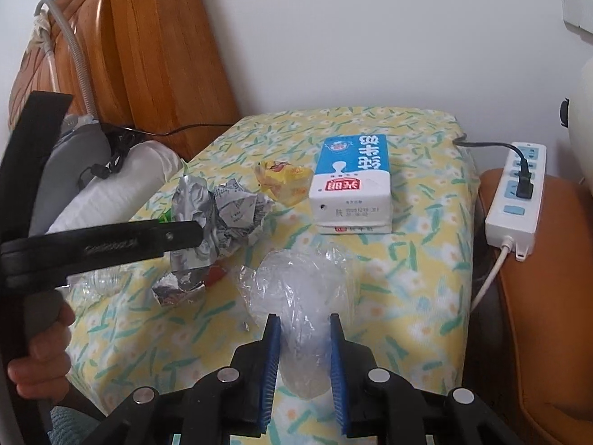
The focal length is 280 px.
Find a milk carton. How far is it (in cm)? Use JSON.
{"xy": [349, 195], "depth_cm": 19.8}
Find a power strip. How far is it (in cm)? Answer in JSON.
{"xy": [511, 218], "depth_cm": 22.0}
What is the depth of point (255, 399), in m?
0.069
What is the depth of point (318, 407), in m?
0.141
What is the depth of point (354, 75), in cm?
40.0
